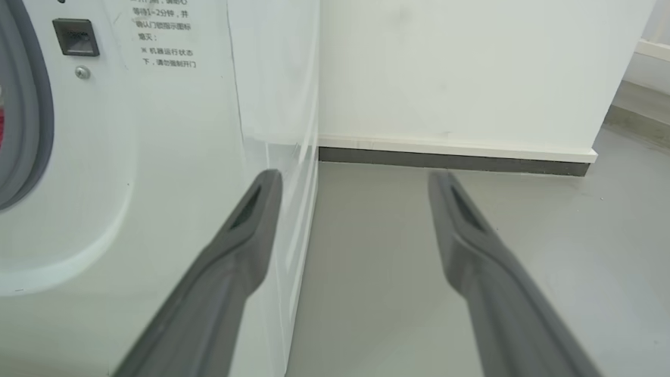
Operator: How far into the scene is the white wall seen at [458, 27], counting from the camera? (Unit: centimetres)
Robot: 75.0
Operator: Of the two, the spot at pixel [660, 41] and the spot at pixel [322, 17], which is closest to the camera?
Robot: spot at pixel [322, 17]
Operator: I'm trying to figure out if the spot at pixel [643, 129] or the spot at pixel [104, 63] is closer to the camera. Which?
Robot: spot at pixel [104, 63]
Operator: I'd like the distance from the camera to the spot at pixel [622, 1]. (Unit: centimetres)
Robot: 69.1
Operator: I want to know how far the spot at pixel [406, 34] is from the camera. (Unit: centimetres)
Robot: 76.9
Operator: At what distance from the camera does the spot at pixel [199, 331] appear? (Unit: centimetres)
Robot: 6.8
